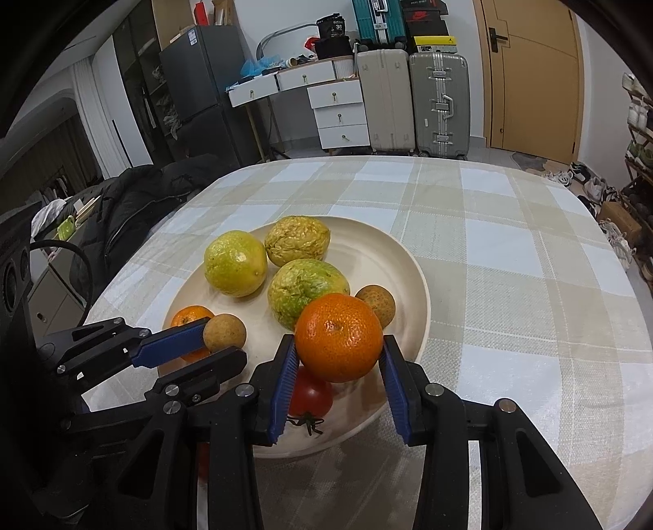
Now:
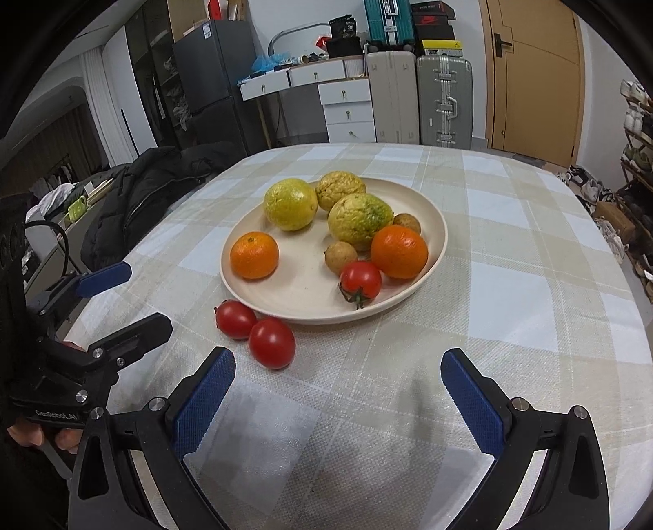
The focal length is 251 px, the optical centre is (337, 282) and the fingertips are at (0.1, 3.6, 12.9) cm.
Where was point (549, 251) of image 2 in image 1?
[565, 312]
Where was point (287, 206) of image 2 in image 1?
[225, 275]
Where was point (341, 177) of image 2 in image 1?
[293, 228]
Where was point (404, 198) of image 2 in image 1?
[379, 247]
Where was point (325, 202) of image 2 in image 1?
[276, 260]
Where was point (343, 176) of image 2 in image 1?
[295, 226]
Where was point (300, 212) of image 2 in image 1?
[241, 280]
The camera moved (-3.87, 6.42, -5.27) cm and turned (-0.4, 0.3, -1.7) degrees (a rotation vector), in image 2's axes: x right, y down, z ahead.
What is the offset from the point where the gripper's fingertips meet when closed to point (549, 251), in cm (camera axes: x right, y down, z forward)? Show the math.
In image 1: (565, 312)
Lens distortion: too large to triangulate
Depth by eye: about 20.1 cm
Right of the camera: about 23.2 cm
Down from the camera: about -3.4 cm
Offset = (right, down, depth) - fingertips = (23.2, -3.4, 20.1) - (0.1, 3.6, 12.9) = (23.1, -7.0, 7.2) cm
Is that point where the fingertips would close? no
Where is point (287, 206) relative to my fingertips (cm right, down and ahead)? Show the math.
In image 1: (225, 275)
Lens distortion: small
Corrected for the turn = (225, 275) rotated by (0.4, -0.3, 1.7) degrees = (224, 270)
Disparity in y = 270 - 206 = 64 px
Pixels from centre = 270 - 282 = -12 px
Depth = (focal length * move down - pixels from centre * move ahead) / disparity = (251 * 6.42 - (-12) * (-5.27)) / 64 = (1611.42 - 63.24) / 64 = 1548.18 / 64 = 24.2 cm
Right of the camera: about -5.1 cm
Down from the camera: about -7.6 cm
Offset = (right, down, depth) - fingertips = (-5.1, -7.6, 24.2) - (0.1, 3.6, 12.9) = (-5.2, -11.2, 11.3) cm
Is that point where the fingertips would close? no
